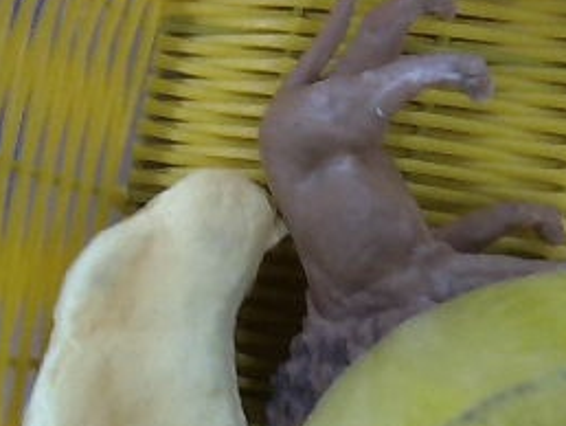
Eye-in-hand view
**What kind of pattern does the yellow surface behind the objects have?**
Woven slats

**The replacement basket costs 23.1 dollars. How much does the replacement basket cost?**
The replacement basket costs 23.1 dollars.

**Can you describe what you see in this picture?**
A brown toy animal figure lies on its side in a yellow woven basket, with a pale cream curved object on the left and a smooth yellow-green rounded object at the lower right.

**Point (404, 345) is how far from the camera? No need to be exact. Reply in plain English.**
Roughly 153 mm from the viewpoint.

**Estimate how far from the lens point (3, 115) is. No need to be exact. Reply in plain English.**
Roughly 227 mm from the viewpoint.

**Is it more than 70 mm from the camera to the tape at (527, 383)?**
Yes.

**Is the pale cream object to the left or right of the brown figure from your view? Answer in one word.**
Left

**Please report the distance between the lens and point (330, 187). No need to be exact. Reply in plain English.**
206 mm from the camera.

